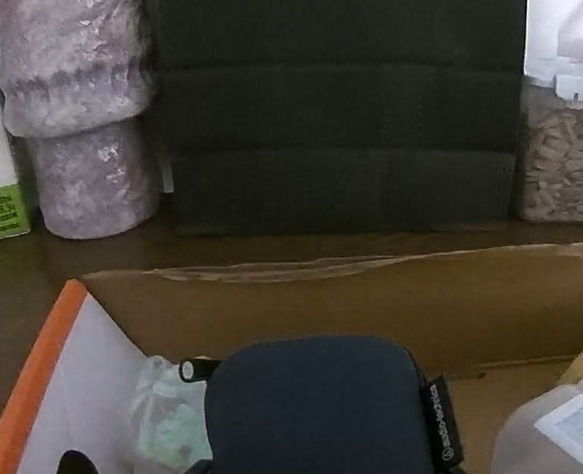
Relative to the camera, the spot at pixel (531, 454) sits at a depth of six inches.
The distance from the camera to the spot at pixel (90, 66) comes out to fifteen inches.
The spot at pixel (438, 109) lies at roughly fifteen inches from the camera.
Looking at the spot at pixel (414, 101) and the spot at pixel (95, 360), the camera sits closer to the spot at pixel (95, 360).
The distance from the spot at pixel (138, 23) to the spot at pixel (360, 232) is nine inches.
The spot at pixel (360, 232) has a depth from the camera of seventeen inches.
